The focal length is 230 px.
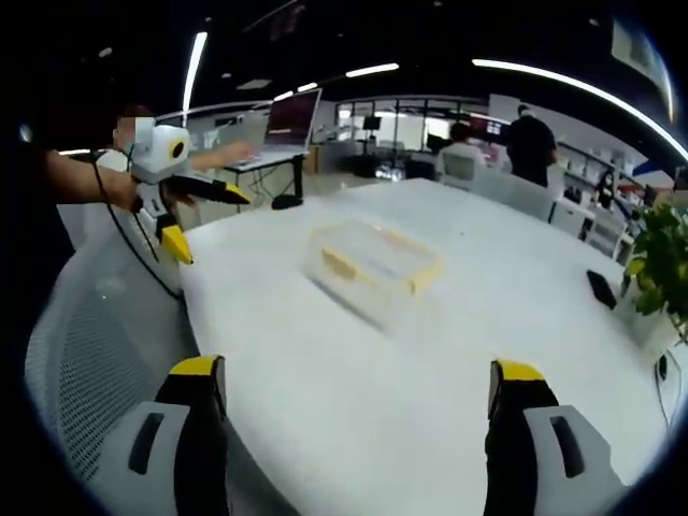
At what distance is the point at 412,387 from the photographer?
0.656 feet

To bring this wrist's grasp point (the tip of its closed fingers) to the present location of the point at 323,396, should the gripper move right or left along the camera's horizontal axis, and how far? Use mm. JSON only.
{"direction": "left", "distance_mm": 41}

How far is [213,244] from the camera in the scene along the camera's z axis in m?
0.443

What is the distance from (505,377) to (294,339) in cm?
22.7

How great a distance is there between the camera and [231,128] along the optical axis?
4.381m

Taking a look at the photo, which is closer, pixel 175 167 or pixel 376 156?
pixel 175 167

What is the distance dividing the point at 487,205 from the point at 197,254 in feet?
3.324

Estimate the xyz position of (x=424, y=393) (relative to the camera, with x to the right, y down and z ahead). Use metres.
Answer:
(0.070, 0.132, 0.193)

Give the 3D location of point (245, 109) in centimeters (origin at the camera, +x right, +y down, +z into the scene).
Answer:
(-273.7, -387.7, 435.4)

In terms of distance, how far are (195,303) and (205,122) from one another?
607.6 cm

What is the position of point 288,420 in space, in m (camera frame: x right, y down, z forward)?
(-0.059, 0.145, 0.165)

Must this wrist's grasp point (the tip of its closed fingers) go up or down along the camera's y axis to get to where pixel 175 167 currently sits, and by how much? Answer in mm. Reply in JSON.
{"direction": "up", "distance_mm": 180}

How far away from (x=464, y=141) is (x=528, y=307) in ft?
7.810

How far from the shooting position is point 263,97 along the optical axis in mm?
4413

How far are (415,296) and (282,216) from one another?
0.418m

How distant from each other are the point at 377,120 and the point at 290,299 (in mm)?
5134

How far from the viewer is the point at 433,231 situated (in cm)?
53.1

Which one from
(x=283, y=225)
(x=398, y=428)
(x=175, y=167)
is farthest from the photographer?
(x=283, y=225)

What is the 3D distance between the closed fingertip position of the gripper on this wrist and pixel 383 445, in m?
0.106

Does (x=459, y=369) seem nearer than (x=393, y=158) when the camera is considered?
Yes

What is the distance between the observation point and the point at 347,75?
410.3 cm

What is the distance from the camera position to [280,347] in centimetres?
23.7

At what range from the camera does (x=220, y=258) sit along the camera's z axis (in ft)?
1.291

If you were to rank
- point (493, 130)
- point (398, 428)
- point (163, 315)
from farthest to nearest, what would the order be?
point (493, 130), point (163, 315), point (398, 428)

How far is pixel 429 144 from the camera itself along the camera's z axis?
4407 mm

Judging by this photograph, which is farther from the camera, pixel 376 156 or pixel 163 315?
pixel 376 156

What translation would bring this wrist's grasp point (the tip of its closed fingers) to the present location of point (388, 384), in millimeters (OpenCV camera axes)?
(24, 68, 76)
